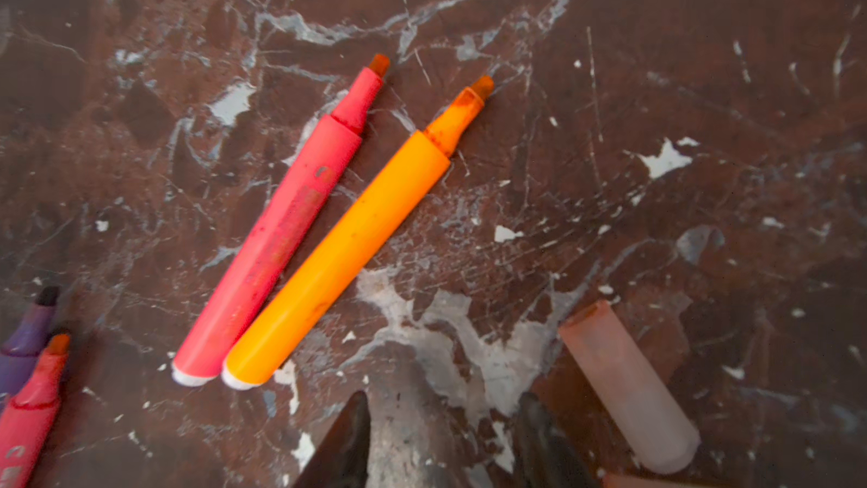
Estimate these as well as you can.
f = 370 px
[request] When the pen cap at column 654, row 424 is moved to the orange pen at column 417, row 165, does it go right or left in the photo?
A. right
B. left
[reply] B
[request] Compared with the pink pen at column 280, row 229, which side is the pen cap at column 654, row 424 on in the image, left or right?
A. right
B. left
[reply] A
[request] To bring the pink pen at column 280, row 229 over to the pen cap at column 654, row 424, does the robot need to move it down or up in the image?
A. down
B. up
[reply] A
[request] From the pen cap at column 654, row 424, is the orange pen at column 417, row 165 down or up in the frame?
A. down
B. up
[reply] B
